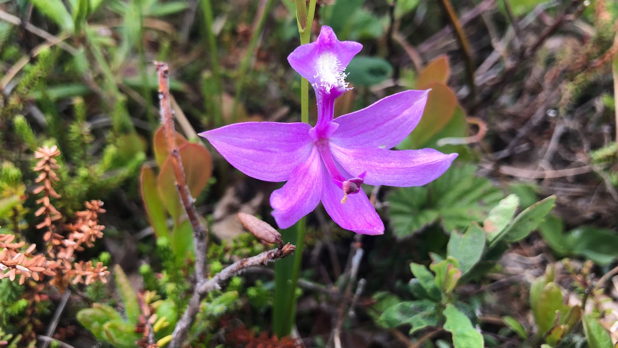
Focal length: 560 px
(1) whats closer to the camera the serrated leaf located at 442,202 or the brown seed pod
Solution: brown seed pod
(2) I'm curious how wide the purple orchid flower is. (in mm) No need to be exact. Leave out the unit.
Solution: 41
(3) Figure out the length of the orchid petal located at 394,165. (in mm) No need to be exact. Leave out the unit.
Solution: 19
